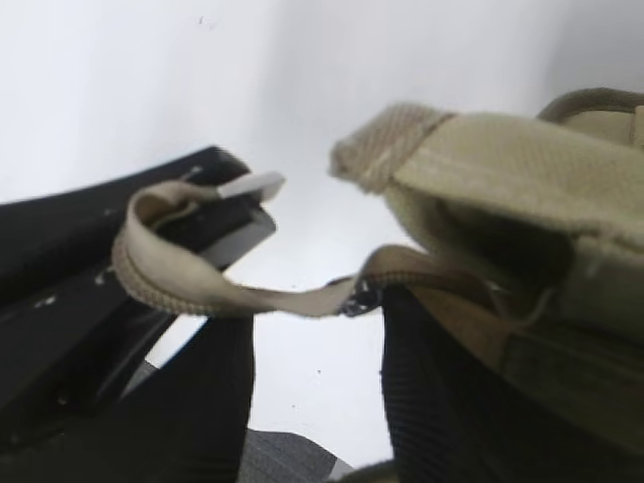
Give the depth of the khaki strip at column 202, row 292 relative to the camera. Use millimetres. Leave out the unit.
100
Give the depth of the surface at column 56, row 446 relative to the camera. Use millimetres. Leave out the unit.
63
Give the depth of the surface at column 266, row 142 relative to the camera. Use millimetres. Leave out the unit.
315
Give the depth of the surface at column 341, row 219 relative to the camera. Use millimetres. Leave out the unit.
302
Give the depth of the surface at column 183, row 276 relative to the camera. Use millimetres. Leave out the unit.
99
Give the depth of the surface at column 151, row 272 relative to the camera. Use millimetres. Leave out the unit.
99
